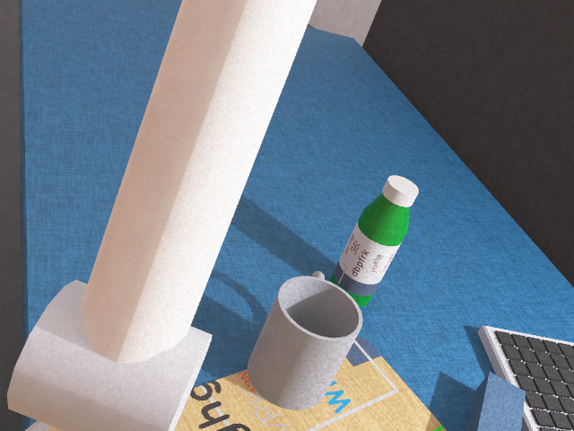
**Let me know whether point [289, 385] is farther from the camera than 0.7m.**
no

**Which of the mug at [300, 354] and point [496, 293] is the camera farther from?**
It would be point [496, 293].

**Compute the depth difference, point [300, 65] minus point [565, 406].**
Around 0.528m deeper.

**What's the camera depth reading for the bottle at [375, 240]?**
The depth is 0.580m.

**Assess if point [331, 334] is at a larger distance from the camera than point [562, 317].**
no

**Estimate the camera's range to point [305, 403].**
Approximately 0.493m.

